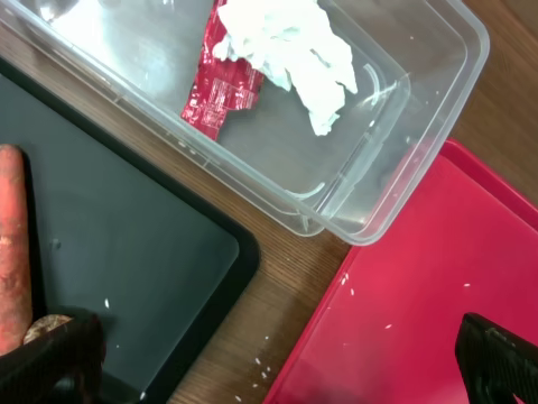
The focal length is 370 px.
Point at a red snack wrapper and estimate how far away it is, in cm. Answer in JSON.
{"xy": [229, 82], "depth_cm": 28.8}
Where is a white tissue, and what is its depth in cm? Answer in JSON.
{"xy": [280, 37], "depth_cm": 28.3}
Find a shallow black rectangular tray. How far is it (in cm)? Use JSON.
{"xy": [144, 258], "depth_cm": 29.5}
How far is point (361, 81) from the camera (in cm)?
33.9
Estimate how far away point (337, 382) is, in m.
0.343
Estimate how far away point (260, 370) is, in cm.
32.6
